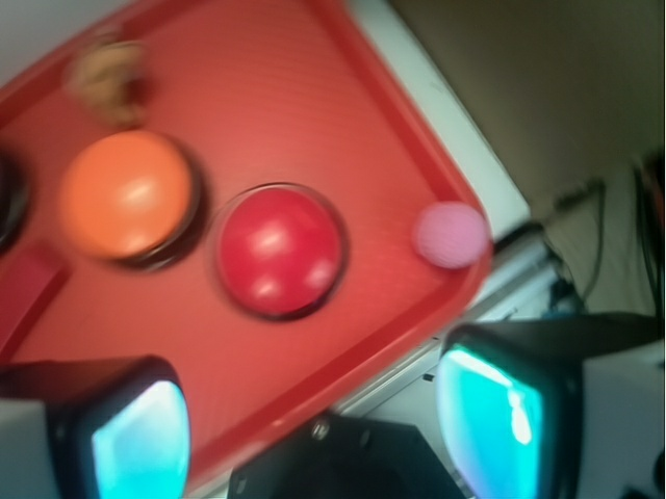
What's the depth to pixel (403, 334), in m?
0.222
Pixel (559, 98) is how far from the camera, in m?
0.179
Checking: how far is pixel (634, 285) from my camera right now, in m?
0.245
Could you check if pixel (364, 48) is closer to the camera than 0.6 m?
Yes.
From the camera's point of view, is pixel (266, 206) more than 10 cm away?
Yes.
